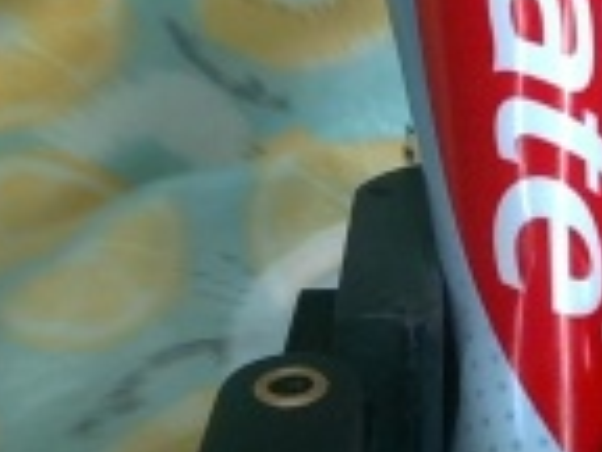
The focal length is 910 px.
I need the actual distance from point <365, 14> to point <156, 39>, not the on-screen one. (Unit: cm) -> Around 4.7 cm.
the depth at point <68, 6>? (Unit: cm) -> Around 20.6 cm.
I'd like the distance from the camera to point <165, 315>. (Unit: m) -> Around 0.189 m.
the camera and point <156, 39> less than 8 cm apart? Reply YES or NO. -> NO.
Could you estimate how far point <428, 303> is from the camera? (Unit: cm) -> Around 7.9 cm.
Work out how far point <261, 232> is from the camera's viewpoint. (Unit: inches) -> Around 7.6 in.
